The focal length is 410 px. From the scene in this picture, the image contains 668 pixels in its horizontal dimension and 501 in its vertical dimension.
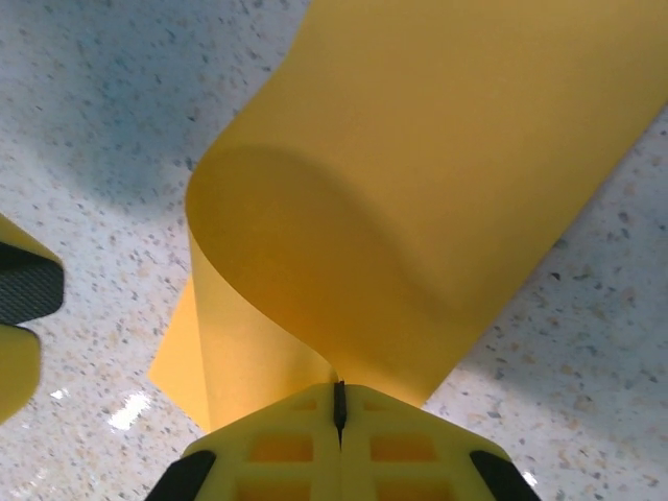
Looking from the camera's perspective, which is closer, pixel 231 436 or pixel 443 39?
pixel 231 436

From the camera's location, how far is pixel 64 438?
19.7 cm

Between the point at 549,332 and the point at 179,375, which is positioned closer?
the point at 549,332

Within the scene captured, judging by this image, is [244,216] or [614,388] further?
[244,216]

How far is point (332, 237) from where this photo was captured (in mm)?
124

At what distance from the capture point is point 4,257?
0.10m

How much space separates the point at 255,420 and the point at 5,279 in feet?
0.28

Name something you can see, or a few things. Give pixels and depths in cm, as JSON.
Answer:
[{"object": "desk", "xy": [93, 125], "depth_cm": 16.6}]

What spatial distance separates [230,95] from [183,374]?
0.349 feet

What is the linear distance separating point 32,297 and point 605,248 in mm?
151

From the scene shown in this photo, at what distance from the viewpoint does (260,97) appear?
0.13 m

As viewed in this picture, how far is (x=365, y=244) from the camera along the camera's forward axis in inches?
4.74

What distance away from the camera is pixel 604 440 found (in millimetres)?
104

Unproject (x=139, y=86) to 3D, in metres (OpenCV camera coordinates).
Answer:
(-0.074, -0.064, 0.153)

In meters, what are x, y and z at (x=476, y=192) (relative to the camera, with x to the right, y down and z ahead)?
(0.037, -0.016, 0.108)

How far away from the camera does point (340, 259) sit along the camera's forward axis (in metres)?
0.12

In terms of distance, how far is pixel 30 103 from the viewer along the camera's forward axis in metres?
0.18

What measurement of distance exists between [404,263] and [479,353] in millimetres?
33
